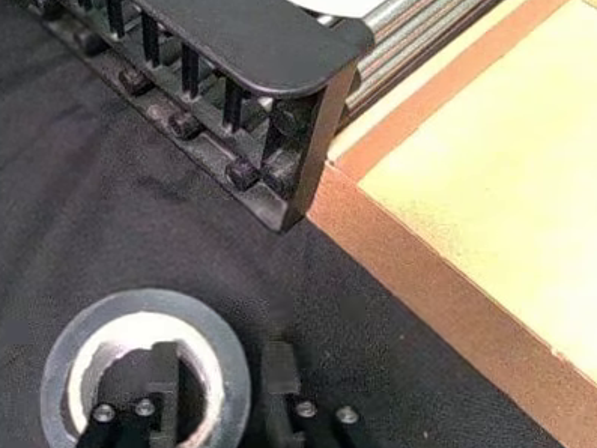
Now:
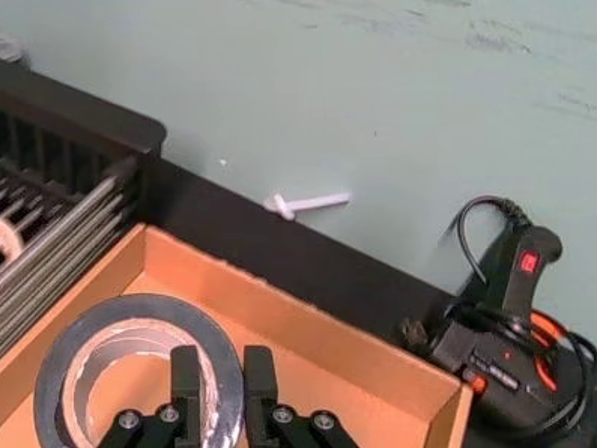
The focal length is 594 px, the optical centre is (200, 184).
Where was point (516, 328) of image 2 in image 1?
out of view
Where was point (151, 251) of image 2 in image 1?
out of view
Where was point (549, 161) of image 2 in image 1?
out of view
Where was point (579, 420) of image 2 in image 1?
out of view
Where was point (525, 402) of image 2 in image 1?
out of view
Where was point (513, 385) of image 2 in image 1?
out of view
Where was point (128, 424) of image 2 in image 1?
on the gripper
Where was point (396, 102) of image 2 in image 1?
out of view
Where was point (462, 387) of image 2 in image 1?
out of view
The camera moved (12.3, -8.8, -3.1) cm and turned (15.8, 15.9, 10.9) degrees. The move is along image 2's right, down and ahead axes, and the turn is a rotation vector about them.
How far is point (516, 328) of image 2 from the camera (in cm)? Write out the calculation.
In image 1: out of view, so can't triangulate
Depth ≈ 31.1 cm
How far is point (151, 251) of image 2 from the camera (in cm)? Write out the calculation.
In image 1: out of view, so can't triangulate
Depth ≈ 37.3 cm
